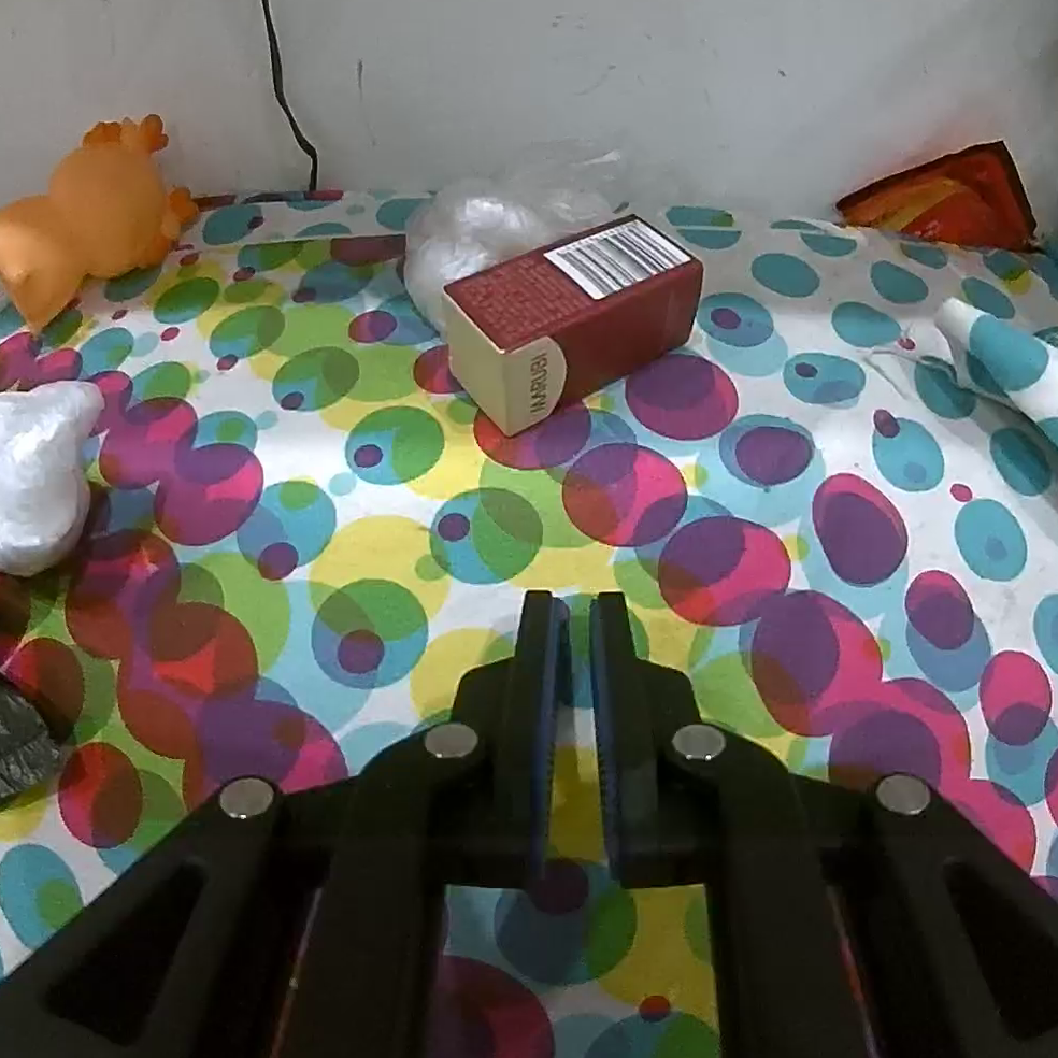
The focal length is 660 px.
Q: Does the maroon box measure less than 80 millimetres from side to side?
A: Yes.
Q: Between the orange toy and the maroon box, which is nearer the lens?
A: maroon box
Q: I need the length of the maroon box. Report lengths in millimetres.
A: 67
